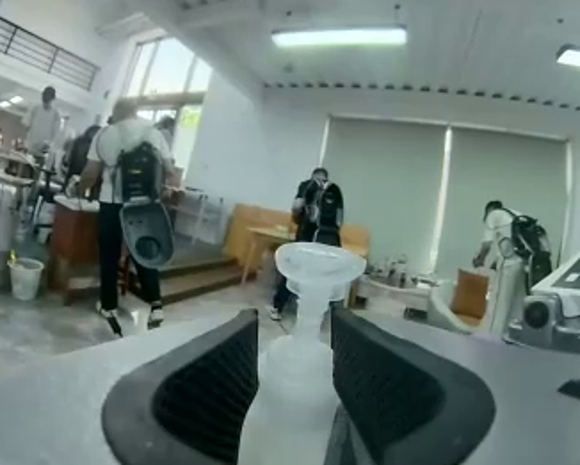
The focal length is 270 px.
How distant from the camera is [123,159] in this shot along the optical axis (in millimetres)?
1501

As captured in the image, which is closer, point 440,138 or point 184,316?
point 184,316

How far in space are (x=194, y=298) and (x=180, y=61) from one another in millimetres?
4572

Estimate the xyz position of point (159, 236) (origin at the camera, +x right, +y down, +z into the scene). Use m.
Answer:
(-0.856, 0.044, 1.687)

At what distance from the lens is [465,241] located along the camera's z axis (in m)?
3.274

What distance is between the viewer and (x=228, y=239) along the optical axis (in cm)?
414.9

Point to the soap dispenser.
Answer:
[319, 268]

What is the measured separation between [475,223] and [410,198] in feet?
3.132

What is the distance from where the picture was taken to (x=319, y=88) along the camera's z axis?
145.57 inches

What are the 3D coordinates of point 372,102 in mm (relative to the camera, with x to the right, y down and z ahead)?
(1199, -1822, 3443)

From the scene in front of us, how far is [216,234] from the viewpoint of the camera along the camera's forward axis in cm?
425.8

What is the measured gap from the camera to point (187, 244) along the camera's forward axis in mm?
3725

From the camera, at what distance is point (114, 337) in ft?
5.343

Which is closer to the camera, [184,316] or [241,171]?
[184,316]

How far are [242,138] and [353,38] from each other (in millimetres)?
2749

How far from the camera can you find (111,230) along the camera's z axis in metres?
1.679

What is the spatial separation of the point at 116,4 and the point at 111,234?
6737 mm

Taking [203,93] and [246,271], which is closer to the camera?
[246,271]
